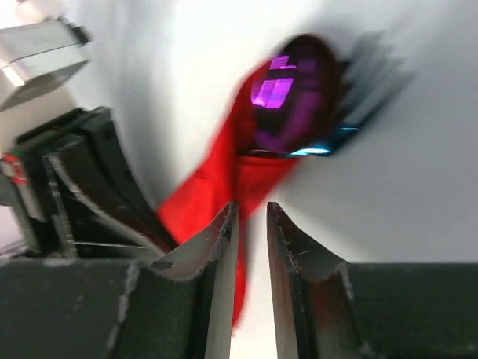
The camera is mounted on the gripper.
In this wrist camera shot, should the bright blue utensil at (x=314, y=150) be moved to the right or to the left to line up with the gripper?

left

What 3D move in camera directions (left/right, up/down, forward/back) takes the bright blue utensil at (x=314, y=150) to the position of the purple spoon bowl at (x=276, y=100)? Measure in meters.

0.015 metres left; 0.019 metres up; 0.006 metres back

